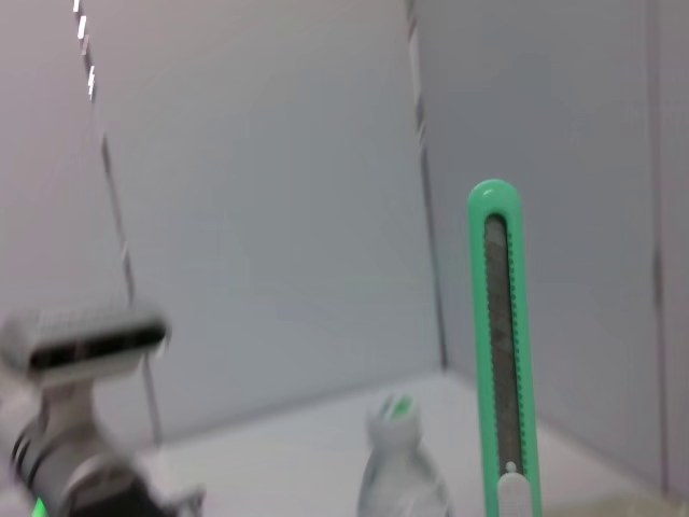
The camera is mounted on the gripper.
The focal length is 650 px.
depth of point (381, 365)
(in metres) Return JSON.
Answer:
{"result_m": 0.931}
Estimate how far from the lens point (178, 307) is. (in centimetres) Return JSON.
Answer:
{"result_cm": 81.3}
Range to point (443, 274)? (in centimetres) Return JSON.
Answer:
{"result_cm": 93.9}
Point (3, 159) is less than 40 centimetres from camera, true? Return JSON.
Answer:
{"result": false}
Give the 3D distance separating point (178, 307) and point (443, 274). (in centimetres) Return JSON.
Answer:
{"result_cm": 37.2}
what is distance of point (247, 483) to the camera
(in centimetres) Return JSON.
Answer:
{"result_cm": 72.6}
